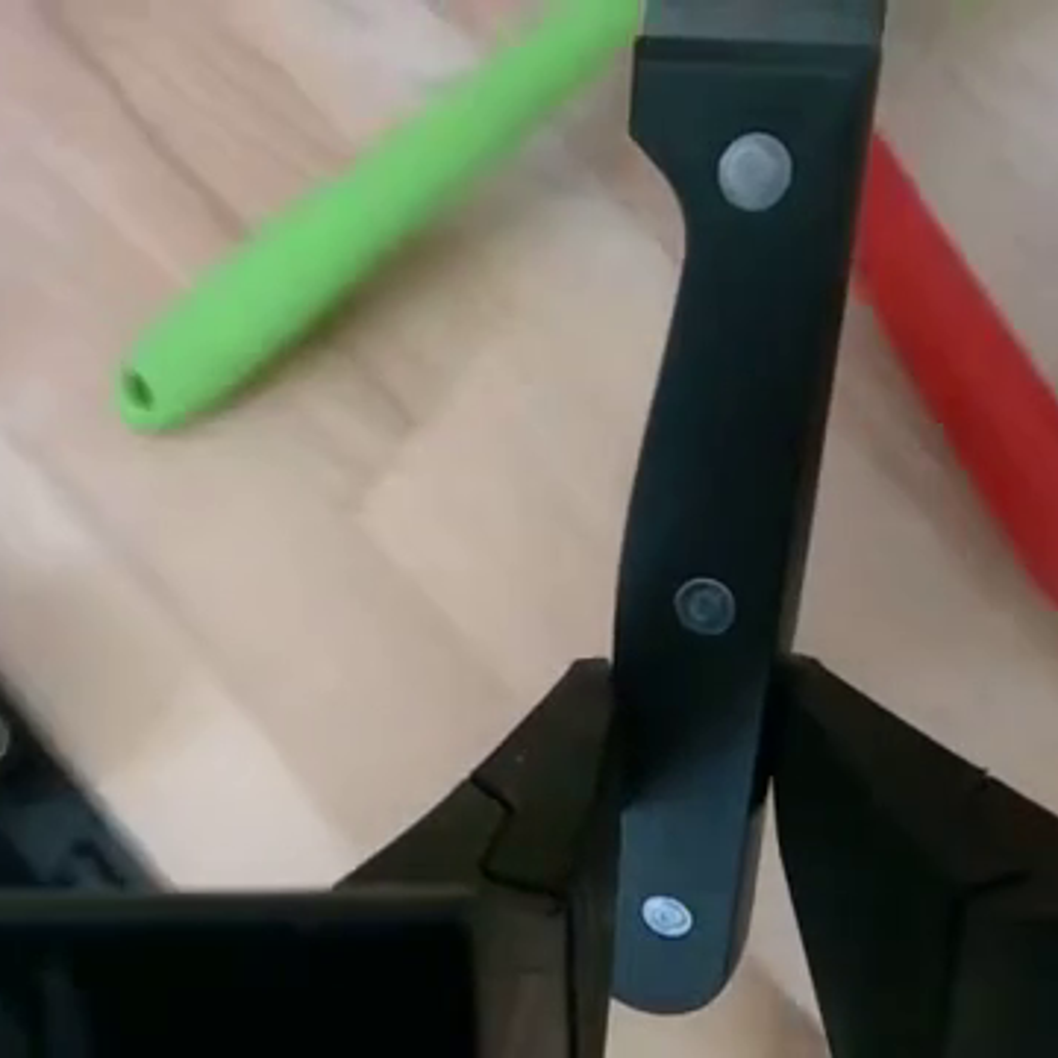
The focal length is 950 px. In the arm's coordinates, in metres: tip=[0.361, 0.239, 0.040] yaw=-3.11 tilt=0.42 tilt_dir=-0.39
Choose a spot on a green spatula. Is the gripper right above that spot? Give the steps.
Green spatula: at (371, 207)
Where the gripper would land: (686, 693)
Offset right in the image ≈ -0.060 m
Offset up in the image ≈ 0.061 m
Image right, in the arm's axes = (cos(yaw), sin(yaw)) = (cos(-3.11), sin(-3.11)) = (-1.000, -0.032)
Image up, in the arm's axes = (-sin(yaw), cos(yaw)) = (0.032, -1.000)
Move = offset right × image right + offset up × image up = -0.060 × (-1.000, -0.032) + 0.061 × (0.032, -1.000) = (0.062, -0.059) m
New position = tip + move = (0.361, 0.239) + (0.062, -0.059) = (0.423, 0.180) m
Length of the move = √(0.062² + (-0.059)²) = 0.086 m
Lined up (within 0.02 m)? 0.086 ≥ 0.02, so no
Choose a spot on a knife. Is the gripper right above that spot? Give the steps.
Knife: at (715, 501)
Where the gripper would land: (686, 693)
Offset right in the image ≈ 0.007 m
Offset up in the image ≈ 0.025 m
Image right, in the arm's axes = (cos(yaw), sin(yaw)) = (cos(-3.11), sin(-3.11)) = (-1.000, -0.032)
Image up, in the arm's axes = (-sin(yaw), cos(yaw)) = (0.032, -1.000)
Move = offset right × image right + offset up × image up = 0.007 × (-1.000, -0.032) + 0.025 × (0.032, -1.000) = (-0.006, -0.025) m
New position = tip + move = (0.361, 0.239) + (-0.006, -0.025) = (0.355, 0.214) m
Length of the move = √((-0.006)² + (-0.025)²) = 0.026 m
Lined up (within 0.02 m)? 0.026 ≥ 0.02, so no
